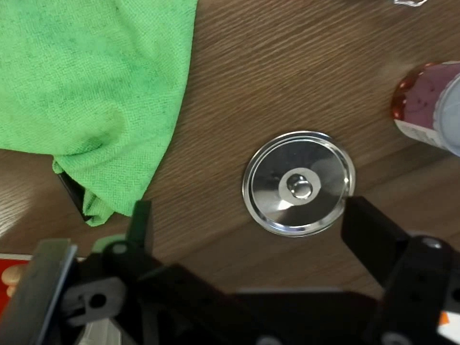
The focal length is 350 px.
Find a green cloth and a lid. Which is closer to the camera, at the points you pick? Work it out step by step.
Green cloth: pixel (61, 71), depth ≈ 26.5 cm
Lid: pixel (299, 180), depth ≈ 30.6 cm
Compare the depths: 26.5 < 30.6
Closer to the camera: green cloth
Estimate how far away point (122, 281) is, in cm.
10.2
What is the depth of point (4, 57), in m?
0.272
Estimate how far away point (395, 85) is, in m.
0.286
